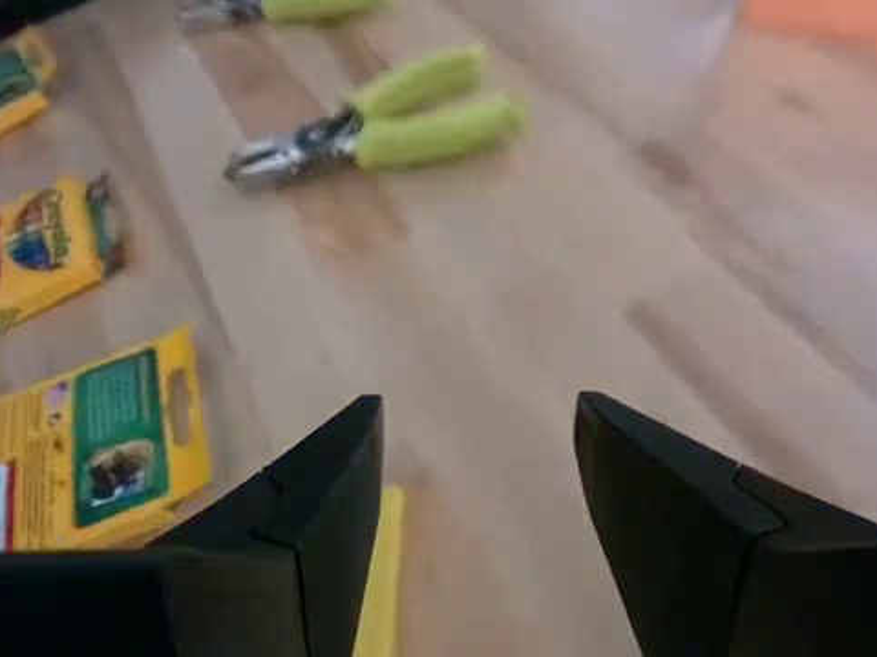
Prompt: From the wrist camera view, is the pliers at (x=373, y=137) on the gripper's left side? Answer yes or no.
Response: yes

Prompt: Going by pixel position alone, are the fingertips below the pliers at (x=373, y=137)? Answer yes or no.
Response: yes

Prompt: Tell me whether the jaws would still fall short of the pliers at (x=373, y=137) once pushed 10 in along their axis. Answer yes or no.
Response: no

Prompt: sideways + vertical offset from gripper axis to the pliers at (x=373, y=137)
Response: left by 1.5 in; up by 1.6 in

